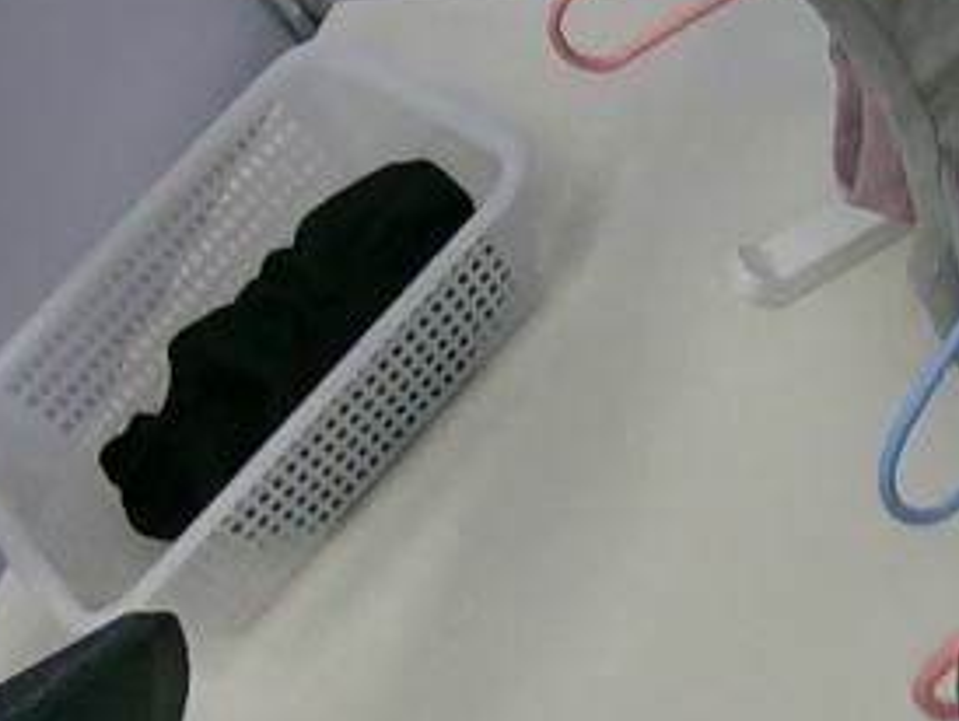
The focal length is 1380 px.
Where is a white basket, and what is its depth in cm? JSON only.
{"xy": [327, 117], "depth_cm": 89.1}
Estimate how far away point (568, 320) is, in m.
0.793
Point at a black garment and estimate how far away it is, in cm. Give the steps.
Position in the image: (257, 355)
Edges: (122, 497), (430, 161)
Apparent size = sqrt((430 - 122)**2 + (497 - 161)**2) = 456 px
Physical size ~ 27.9 cm
Distance from the camera = focal length * physical size / apparent size = 1380 * 27.9 / 456 = 84.4 cm
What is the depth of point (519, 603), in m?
0.706
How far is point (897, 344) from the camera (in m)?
0.680
